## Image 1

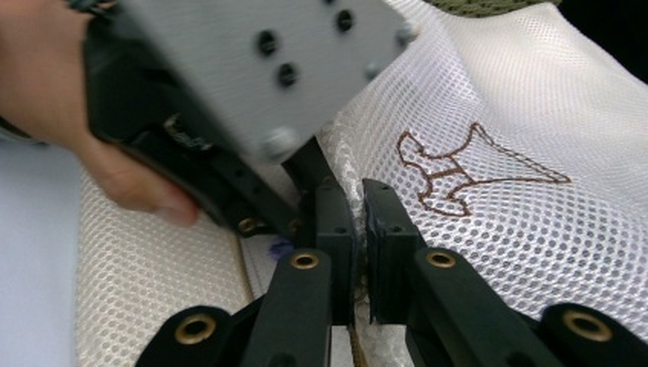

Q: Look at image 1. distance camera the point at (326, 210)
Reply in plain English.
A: It's about 0.109 m away.
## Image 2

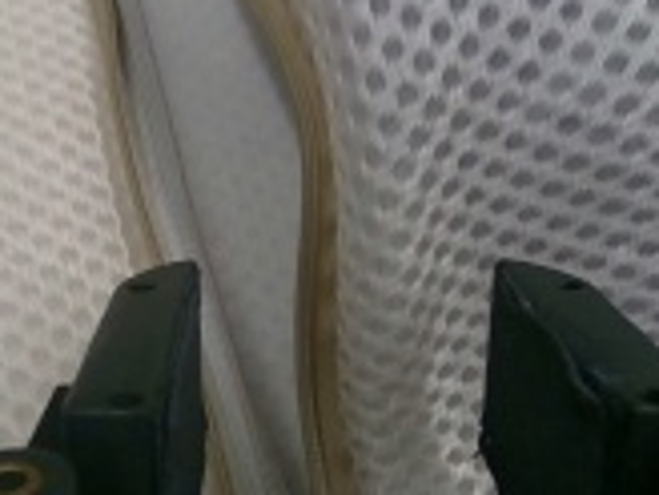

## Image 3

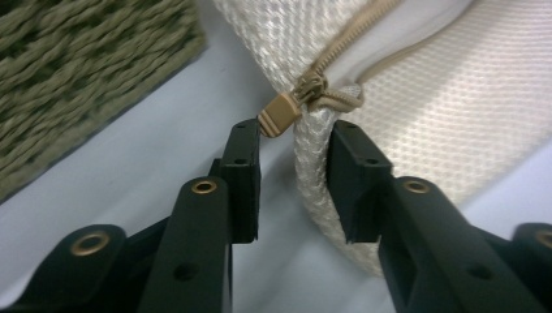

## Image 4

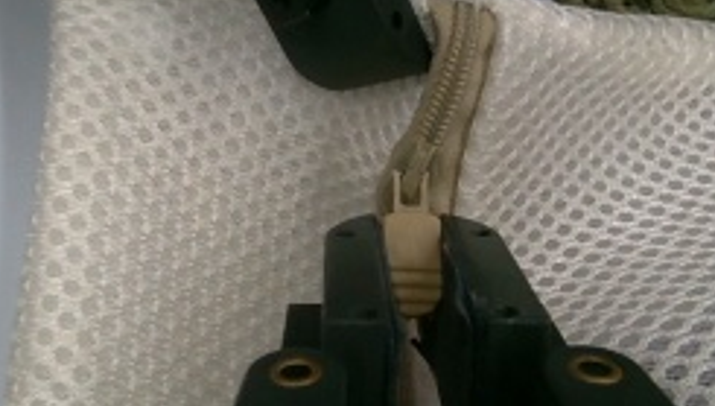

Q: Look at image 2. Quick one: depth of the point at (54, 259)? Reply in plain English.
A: Depth: 0.132 m.
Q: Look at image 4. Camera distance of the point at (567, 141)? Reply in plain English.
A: Close to 0.103 m.
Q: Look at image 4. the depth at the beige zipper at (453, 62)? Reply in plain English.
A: 0.088 m or so.
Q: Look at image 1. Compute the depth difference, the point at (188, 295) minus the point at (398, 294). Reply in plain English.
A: by 0.059 m
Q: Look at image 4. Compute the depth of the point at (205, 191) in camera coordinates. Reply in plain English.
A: The point at (205, 191) sits about 0.122 m away.
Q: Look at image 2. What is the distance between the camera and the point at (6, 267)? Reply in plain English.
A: It's roughly 0.134 m from the lens.
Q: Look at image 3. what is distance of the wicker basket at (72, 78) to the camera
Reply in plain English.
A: Estimated at 0.096 m.
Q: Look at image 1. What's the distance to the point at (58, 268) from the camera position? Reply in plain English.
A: Depth: 0.157 m.
